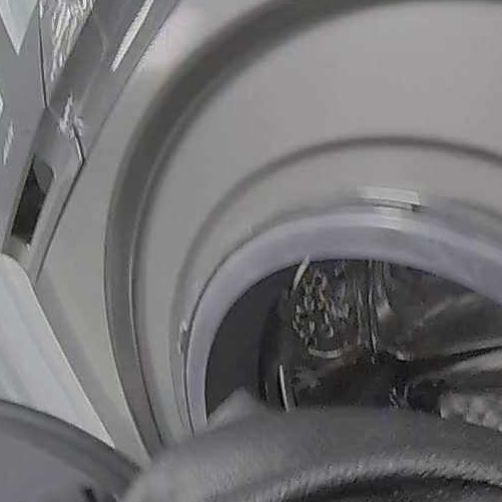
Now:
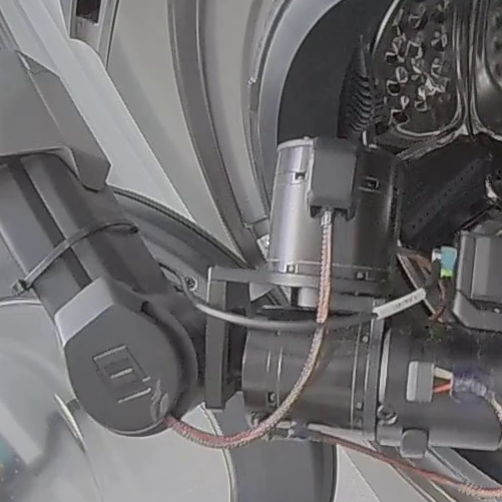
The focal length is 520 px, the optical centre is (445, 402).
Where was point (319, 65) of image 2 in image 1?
[246, 313]
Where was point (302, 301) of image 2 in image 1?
moved
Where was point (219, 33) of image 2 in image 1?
[151, 278]
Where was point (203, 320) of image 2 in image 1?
moved
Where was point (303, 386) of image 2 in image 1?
moved
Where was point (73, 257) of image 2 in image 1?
moved
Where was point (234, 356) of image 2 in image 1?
moved
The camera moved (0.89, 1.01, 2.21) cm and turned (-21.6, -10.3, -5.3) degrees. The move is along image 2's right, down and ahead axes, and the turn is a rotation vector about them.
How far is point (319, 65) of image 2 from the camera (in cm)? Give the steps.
Same point in image 1: (246, 313)
Lens distortion: too large to triangulate
Depth by eye ≈ 21.0 cm
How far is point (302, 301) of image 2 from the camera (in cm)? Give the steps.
Same point in image 1: it moved, so can't triangulate
Depth by eye ≈ 20.5 cm
